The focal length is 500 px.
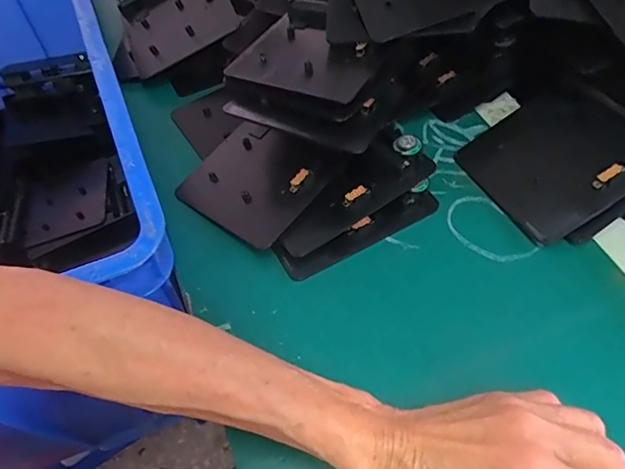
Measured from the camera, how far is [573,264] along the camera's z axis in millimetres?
369

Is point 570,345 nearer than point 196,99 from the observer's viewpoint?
Yes

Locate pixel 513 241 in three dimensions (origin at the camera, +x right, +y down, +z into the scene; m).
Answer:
(0.150, 0.005, 0.381)

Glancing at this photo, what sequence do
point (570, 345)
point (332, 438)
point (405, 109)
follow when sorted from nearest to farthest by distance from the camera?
point (332, 438)
point (570, 345)
point (405, 109)

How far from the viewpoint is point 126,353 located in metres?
0.237

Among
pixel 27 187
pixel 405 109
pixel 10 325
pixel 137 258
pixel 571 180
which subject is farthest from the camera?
pixel 27 187

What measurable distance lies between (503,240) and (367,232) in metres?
0.101

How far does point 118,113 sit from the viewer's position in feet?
1.274

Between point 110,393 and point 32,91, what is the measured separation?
0.623 meters

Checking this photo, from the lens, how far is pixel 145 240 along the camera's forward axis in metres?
0.318

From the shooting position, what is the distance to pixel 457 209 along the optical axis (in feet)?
1.308

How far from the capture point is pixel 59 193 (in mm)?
599

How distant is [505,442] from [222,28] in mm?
414

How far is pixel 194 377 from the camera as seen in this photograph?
0.244 meters

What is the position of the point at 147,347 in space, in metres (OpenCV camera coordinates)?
(-0.083, 0.056, 0.241)

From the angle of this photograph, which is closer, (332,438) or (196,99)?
(332,438)

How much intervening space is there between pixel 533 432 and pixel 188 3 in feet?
1.597

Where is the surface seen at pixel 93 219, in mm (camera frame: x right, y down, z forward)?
(-248, -17, 546)

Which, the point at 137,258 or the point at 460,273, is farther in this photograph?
the point at 460,273

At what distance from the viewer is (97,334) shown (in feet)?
0.770

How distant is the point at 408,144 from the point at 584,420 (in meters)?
0.213

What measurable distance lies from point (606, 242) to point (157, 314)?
0.320 meters

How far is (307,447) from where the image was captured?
0.832ft
